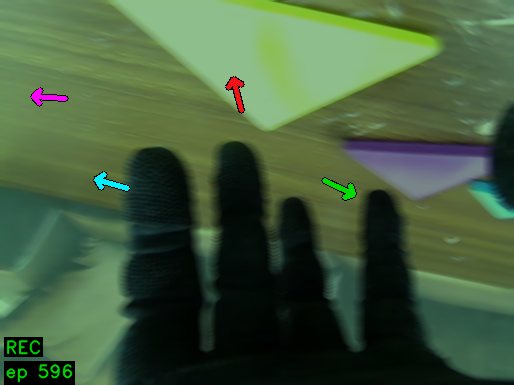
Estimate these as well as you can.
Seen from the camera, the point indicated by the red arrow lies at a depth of 144 mm.
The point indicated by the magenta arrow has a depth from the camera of 213 mm.
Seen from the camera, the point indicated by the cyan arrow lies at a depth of 323 mm.
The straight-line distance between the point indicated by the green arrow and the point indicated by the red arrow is 124 mm.
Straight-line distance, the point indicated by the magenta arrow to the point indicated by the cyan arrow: 121 mm.
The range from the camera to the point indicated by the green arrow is 216 mm.
